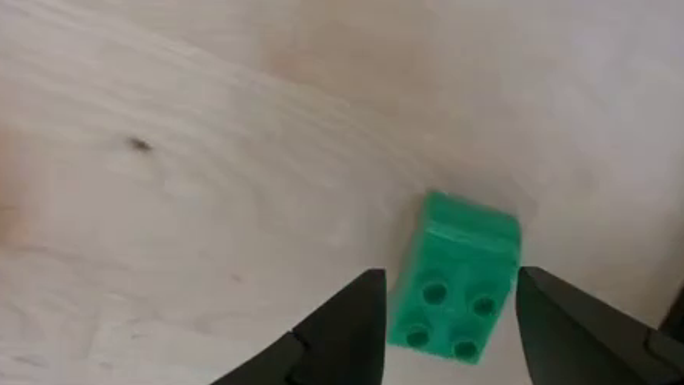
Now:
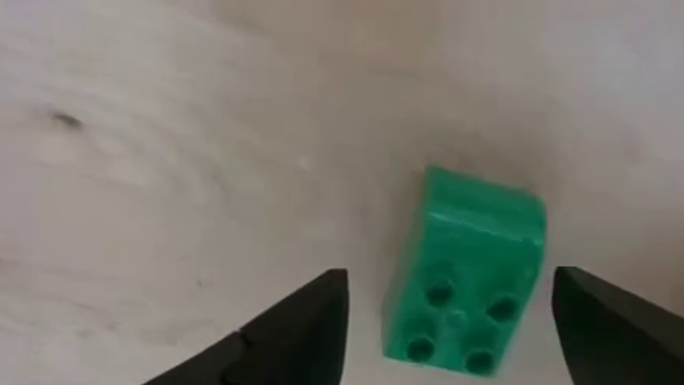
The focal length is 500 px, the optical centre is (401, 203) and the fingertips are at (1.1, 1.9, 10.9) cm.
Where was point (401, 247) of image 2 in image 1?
[403, 254]
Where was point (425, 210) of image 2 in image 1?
[424, 227]
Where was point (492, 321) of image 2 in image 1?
[476, 316]
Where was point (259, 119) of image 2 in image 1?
[296, 149]
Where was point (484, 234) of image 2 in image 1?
[471, 247]
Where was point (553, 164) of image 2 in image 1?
[528, 187]
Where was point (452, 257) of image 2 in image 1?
[445, 265]
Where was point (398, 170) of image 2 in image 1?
[403, 192]
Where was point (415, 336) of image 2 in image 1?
[413, 327]
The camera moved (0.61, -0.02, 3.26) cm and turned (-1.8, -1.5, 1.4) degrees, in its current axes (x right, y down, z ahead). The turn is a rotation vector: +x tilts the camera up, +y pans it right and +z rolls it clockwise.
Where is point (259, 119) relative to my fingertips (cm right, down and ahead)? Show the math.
Same point in image 1: (296, 149)
Lens distortion: small
With the camera's turn undone = (296, 149) rotated by (1.8, 1.5, -1.4) degrees = (308, 136)
Parallax in x = 308 - 259 = 49 px
Pixels from centre = 308 - 401 = -93 px
Depth = (focal length · move right - pixels from centre · move ahead) / parallax = (500 · 0.61 - (-93) · 3.26) / 49 = (305 - (-303.18)) / 49 = 608.18 / 49 = 12.4 cm
Right of the camera = (x - centre x) · depth / focal length = (259 - 401) · 12.4 / 500 = -3.5 cm
Down from the camera = (y - centre y) · depth / focal length = (119 - 203) · 12.4 / 500 = -2.1 cm
From the fingertips = (right, down, depth) - fingertips = (-3.5, -2.1, 12.4) - (1.1, 1.9, 10.9) = (-4.6, -4.0, 1.5) cm
Between the fingers? no
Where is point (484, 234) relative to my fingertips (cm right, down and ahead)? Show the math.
Same point in image 1: (471, 247)
Lens distortion: small
With the camera's turn undone = (471, 247) rotated by (1.8, 1.5, -1.4) degrees = (485, 229)
Parallax in y = 229 - 234 = -5 px, too small to triangulate
Depth by eye ≈ 11.4 cm
Right of the camera = (x - centre x) · depth / focal length = (484 - 401) · 11.4 / 500 = 1.9 cm
Down from the camera = (y - centre y) · depth / focal length = (234 - 203) · 11.4 / 500 = 0.7 cm
From the fingertips = (right, down, depth) - fingertips = (1.9, 0.7, 11.4) - (1.1, 1.9, 10.9) = (0.8, -1.2, 0.5) cm
Between the fingers? maybe
